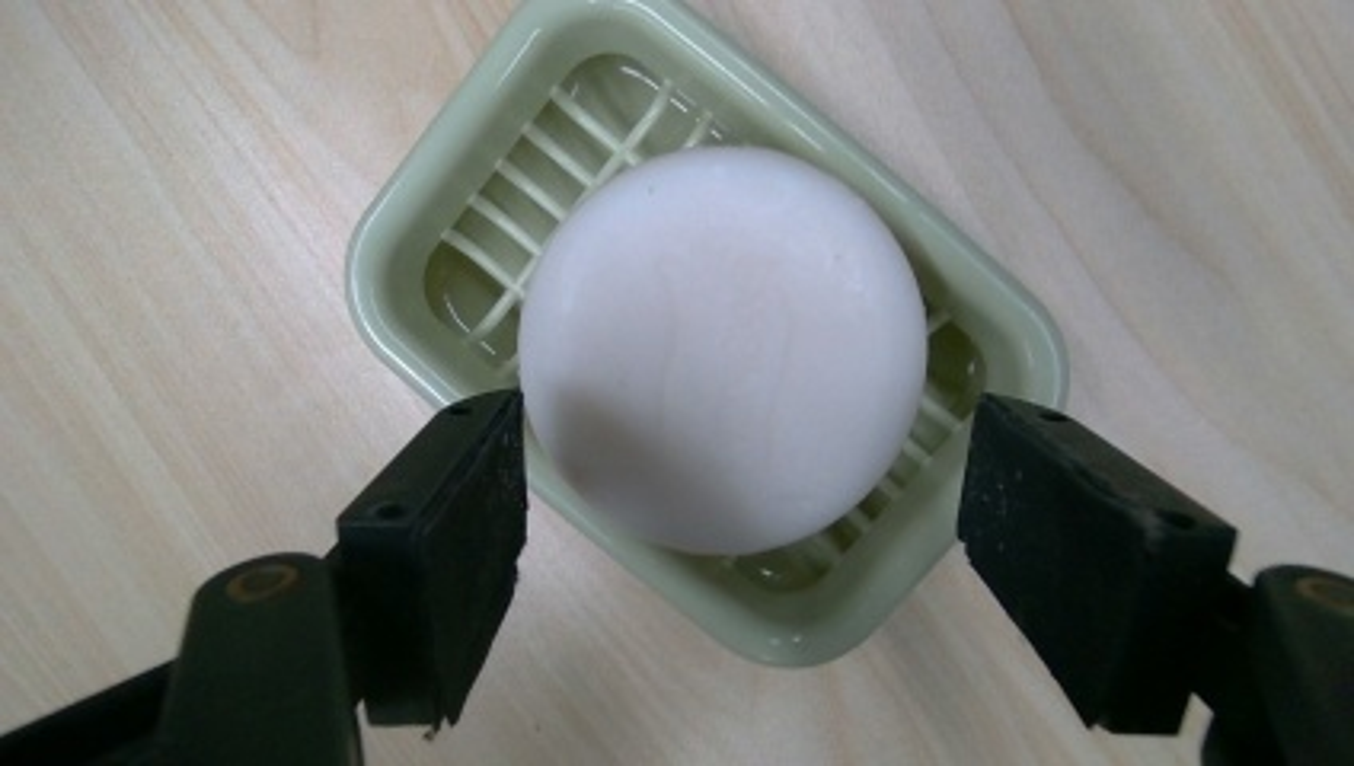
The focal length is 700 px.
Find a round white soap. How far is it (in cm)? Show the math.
Location: (726, 339)
Opposite edges: (518, 352), (927, 352)
Span in pixels = 927 - 518 = 409 px
Physical span ~ 6.4 cm
Distance from the camera = focal length * physical span / span in pixels = 700 * 6.4 / 409 = 11.0 cm
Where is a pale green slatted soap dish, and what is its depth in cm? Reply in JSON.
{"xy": [416, 209], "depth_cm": 13.1}
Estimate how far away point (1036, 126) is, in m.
0.145
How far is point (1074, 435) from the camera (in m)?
0.083
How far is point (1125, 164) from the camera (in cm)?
14.4
